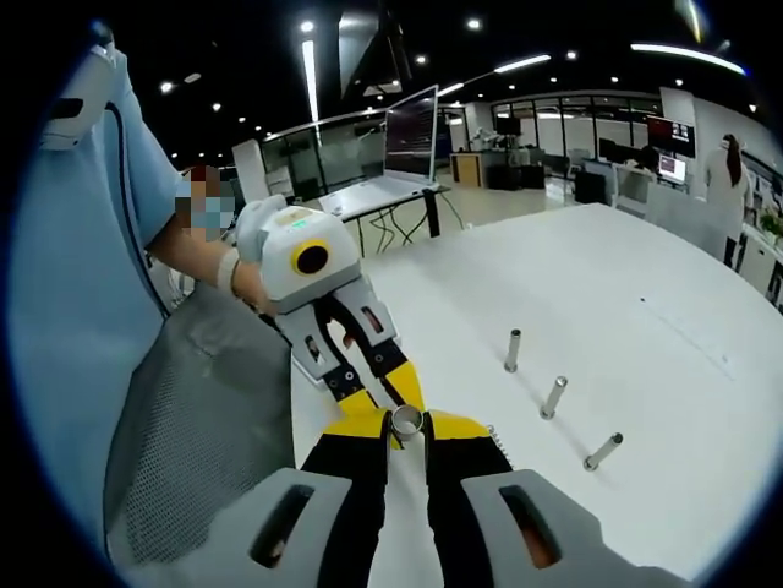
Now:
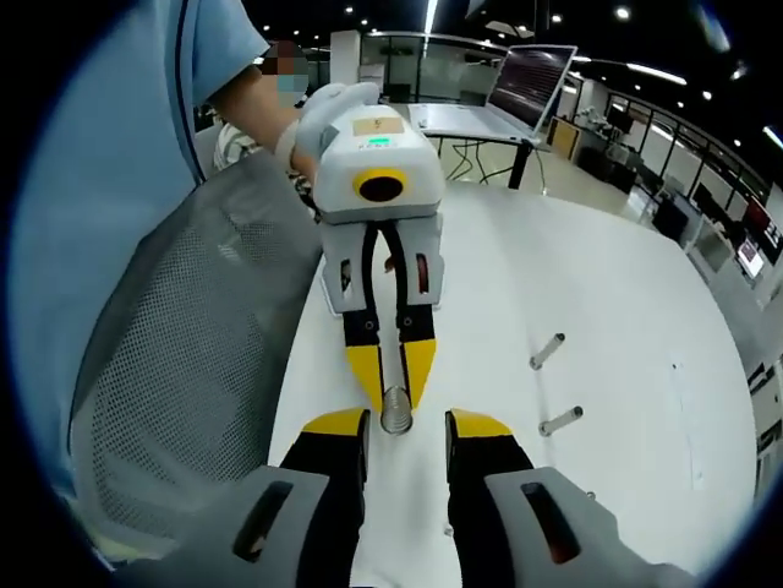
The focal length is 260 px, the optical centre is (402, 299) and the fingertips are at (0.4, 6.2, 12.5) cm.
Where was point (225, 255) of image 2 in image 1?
[209, 383]
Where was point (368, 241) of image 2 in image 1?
[320, 317]
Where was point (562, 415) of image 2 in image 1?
[551, 393]
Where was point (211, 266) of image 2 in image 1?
[199, 393]
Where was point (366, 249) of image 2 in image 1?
[320, 323]
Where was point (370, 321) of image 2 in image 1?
[348, 372]
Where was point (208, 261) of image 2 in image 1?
[196, 389]
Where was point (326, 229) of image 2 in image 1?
[282, 319]
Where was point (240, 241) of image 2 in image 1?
[218, 369]
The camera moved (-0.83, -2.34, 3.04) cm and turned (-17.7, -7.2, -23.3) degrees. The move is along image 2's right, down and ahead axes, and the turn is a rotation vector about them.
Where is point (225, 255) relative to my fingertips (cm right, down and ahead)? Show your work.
Match in image 1: (209, 383)
Lens distortion: too large to triangulate
Estimated depth: about 22.2 cm
Right of the camera: about -18.4 cm
Down from the camera: about -4.6 cm
Offset = (right, down, depth) - fingertips = (-18.4, -4.6, 22.2) - (0.4, 6.2, 12.5) = (-18.8, -10.8, 9.7) cm
Between the fingers? no
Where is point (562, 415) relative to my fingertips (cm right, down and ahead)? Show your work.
Match in image 1: (551, 393)
Lens distortion: large, but it has little effect on this depth
With the camera's turn undone = (551, 393) rotated by (17.7, 7.2, 23.3) degrees = (546, 370)
Parallax in y = 370 - 415 = -45 px
Pixels from centre = 370 - 299 = 71 px
Depth = (focal length * move down - pixels from centre * move ahead) / parallax = (260 * (-2.34) - 71 * 3.04) / (-45) = (-608.4 - 215.84) / (-45) = -824.24 / (-45) = 18.3 cm
Right of the camera: about 14.3 cm
Down from the camera: about 10.4 cm
Offset = (right, down, depth) - fingertips = (14.3, 10.4, 18.3) - (0.4, 6.2, 12.5) = (13.9, 4.2, 5.8) cm
Between the fingers? no
